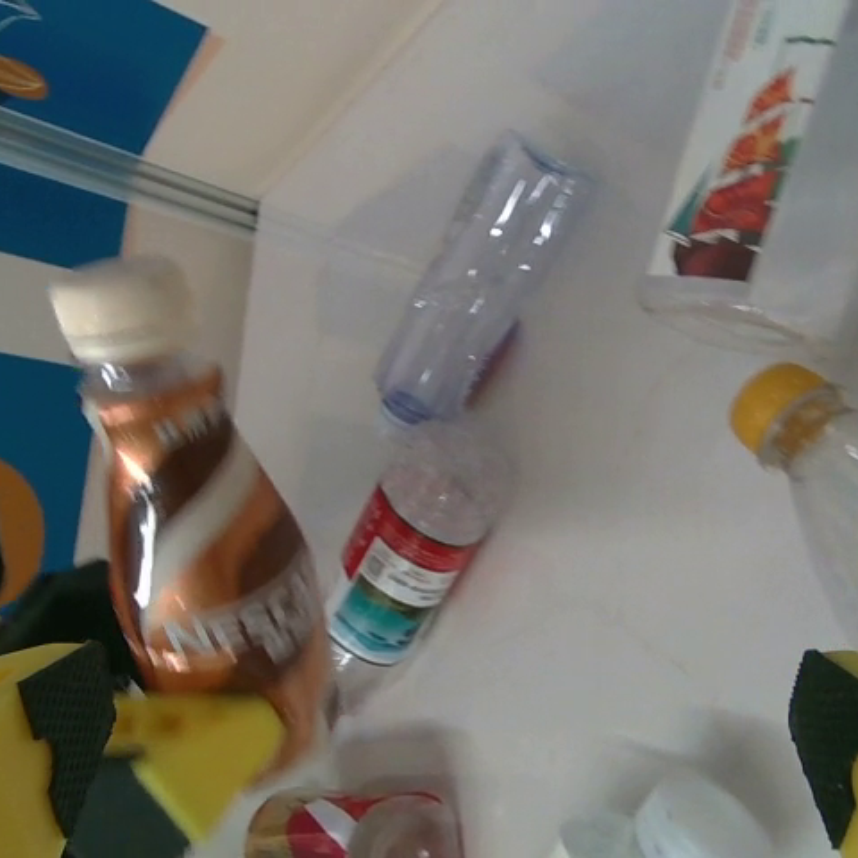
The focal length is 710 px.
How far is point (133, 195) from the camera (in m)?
0.81
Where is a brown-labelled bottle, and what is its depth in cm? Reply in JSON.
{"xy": [213, 571], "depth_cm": 18.7}
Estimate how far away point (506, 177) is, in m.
0.34
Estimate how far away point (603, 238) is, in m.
0.34
